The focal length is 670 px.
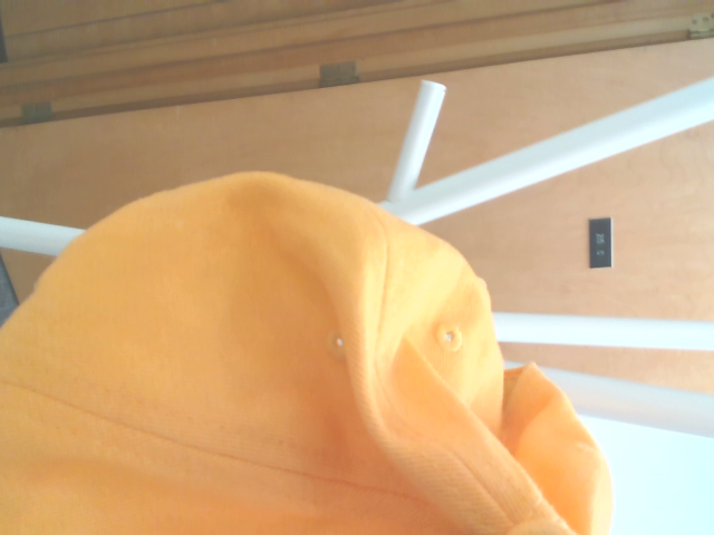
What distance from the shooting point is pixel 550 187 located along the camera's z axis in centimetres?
159.5

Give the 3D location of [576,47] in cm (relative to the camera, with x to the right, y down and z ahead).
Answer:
(47.5, -46.8, 148.9)

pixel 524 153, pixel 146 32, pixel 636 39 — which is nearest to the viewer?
pixel 524 153

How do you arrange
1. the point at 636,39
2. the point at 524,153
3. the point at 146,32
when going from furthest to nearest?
the point at 146,32
the point at 636,39
the point at 524,153

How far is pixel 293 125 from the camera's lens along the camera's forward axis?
5.327 ft

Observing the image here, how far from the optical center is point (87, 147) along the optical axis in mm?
1707

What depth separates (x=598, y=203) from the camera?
1.59m

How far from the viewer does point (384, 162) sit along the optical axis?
162.2cm

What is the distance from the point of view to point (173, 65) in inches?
65.93

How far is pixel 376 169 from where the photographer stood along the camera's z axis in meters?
1.63

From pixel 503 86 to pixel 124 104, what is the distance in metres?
0.93

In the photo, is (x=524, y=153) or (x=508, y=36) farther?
(x=508, y=36)

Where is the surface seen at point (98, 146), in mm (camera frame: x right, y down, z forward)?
(-648, -287, 1701)

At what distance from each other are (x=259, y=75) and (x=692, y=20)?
0.96 m

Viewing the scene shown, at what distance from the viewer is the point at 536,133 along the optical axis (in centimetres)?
153.9

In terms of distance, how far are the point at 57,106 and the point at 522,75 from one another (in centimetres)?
116.0

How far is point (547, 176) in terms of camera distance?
0.34 m

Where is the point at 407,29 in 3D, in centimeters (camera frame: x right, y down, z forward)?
(11.4, -53.8, 157.3)

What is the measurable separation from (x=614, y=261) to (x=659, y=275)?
111 millimetres

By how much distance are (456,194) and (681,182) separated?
1.39 m

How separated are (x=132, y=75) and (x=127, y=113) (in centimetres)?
10.4

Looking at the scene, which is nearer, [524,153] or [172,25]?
[524,153]

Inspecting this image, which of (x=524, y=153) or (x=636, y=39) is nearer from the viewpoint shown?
(x=524, y=153)
